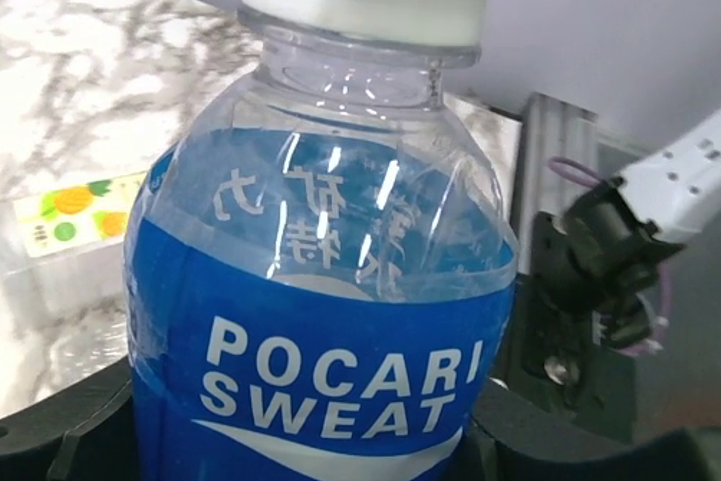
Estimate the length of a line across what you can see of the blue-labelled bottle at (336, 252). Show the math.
Real size ~ 5.6 cm
Opposite edges: (125, 252), (514, 252)
Size in pixels = 514 - 125 = 389 px
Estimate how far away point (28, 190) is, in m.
0.513
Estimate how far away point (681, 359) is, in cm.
56.2
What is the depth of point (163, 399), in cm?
7.8
